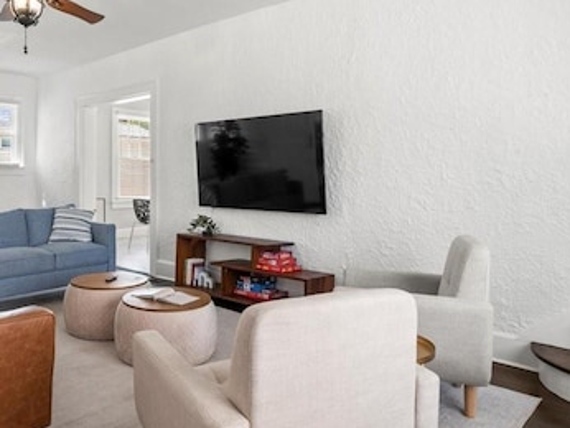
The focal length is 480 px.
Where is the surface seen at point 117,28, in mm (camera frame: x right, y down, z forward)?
(-1808, -2004, 4851)

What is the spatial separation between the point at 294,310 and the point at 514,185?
8.72ft

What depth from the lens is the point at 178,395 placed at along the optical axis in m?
1.45

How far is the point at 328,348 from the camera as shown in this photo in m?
1.32

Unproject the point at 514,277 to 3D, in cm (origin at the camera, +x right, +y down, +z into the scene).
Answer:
(146, 39, 348)

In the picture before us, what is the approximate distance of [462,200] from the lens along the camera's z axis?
363 centimetres

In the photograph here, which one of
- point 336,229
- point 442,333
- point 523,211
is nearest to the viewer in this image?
point 442,333

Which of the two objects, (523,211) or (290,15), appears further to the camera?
(290,15)

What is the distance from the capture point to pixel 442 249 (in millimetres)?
3732

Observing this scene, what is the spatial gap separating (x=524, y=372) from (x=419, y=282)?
33.6 inches

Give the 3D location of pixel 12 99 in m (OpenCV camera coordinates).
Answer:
(-4.27, -1.79, 6.88)

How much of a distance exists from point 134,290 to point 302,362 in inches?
103

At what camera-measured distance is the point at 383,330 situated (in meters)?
1.40

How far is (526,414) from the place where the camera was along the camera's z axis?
286 centimetres

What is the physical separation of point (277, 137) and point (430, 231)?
150 centimetres

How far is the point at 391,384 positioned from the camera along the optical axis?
4.79 feet

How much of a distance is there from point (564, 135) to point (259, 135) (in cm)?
231

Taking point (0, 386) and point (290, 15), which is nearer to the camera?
point (0, 386)

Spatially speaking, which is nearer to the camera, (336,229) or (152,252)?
(336,229)

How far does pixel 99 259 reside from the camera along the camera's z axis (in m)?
4.93

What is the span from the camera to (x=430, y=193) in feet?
12.3

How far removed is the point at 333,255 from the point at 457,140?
4.47 ft

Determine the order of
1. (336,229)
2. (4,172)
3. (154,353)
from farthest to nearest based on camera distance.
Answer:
(4,172) → (336,229) → (154,353)
